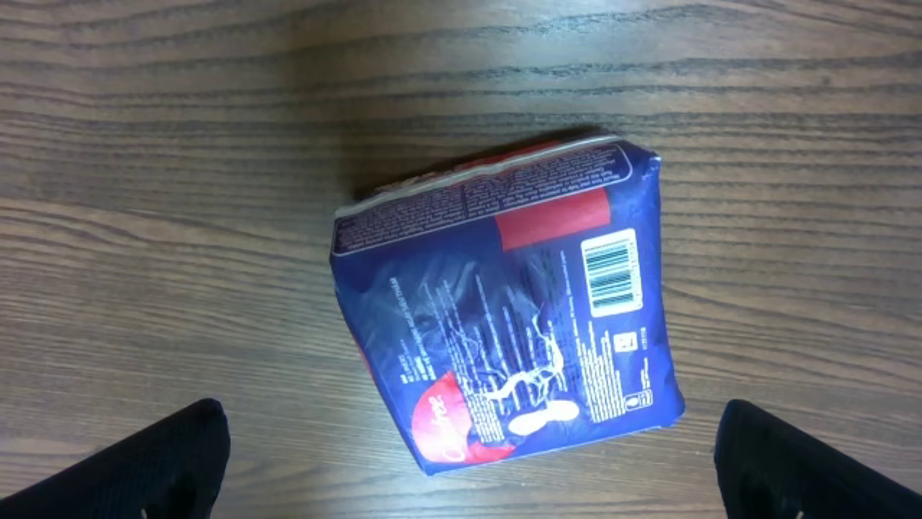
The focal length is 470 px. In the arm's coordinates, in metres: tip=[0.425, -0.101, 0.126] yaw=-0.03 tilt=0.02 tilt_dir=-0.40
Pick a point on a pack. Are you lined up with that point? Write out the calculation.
Pack: at (494, 258)
Going straight down, the gripper lands at: (455, 262)
Gap right in the image ~ 0.014 m
Gap up in the image ~ 0.002 m
Image right, in the arm's axes = (cos(yaw), sin(yaw)) = (cos(-0.03), sin(-0.03)) = (1.000, -0.030)
Image up, in the arm's axes = (-sin(yaw), cos(yaw)) = (0.030, 1.000)
Move = gap right * image right + gap up * image up = 0.014 * (1.000, -0.030) + 0.002 * (0.030, 1.000) = (0.014, 0.002) m
Goal = tip + move = (0.425, -0.101) + (0.014, 0.002) = (0.439, -0.099) m
Length of the move = sqrt(0.014**2 + 0.002**2) = 0.014 m
Lined up (within 0.02 m)? 0.014 < 0.02, so yes
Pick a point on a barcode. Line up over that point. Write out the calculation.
Barcode: at (610, 251)
Going straight down, the gripper lands at: (455, 262)
Gap right in the image ~ 0.053 m
Gap up in the image ~ 0.005 m
Image right, in the arm's axes = (cos(yaw), sin(yaw)) = (cos(-0.03), sin(-0.03)) = (1.000, -0.030)
Image up, in the arm's axes = (-sin(yaw), cos(yaw)) = (0.030, 1.000)
Move = gap right * image right + gap up * image up = 0.053 * (1.000, -0.030) + 0.005 * (0.030, 1.000) = (0.053, 0.003) m
Goal = tip + move = (0.425, -0.101) + (0.053, 0.003) = (0.478, -0.098) m
Length of the move = sqrt(0.053**2 + 0.003**2) = 0.053 m
Lined up to begin with (within 0.02 m)? 0.053 >= 0.02, so no
